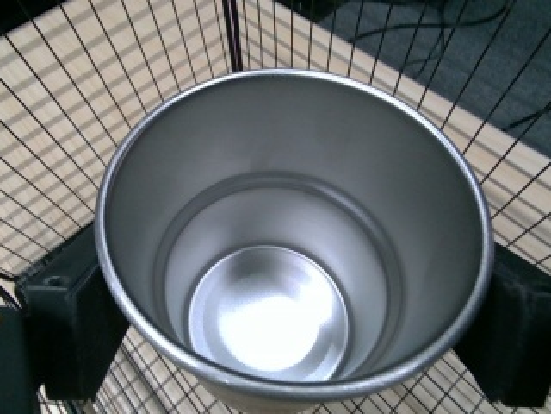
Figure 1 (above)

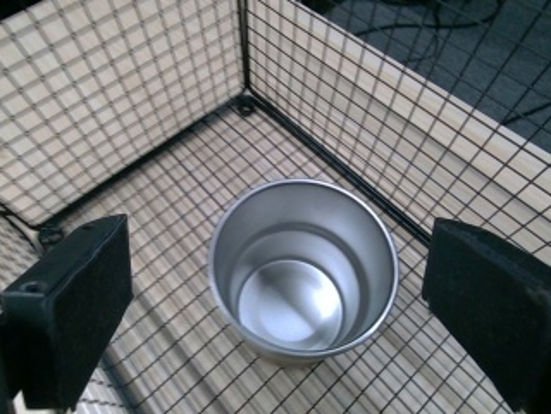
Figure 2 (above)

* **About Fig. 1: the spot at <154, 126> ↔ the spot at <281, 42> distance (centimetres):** 28.8
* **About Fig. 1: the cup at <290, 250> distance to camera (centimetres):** 13.3
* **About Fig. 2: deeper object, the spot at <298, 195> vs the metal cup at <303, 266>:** metal cup at <303, 266>
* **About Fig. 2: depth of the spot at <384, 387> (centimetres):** 21.6
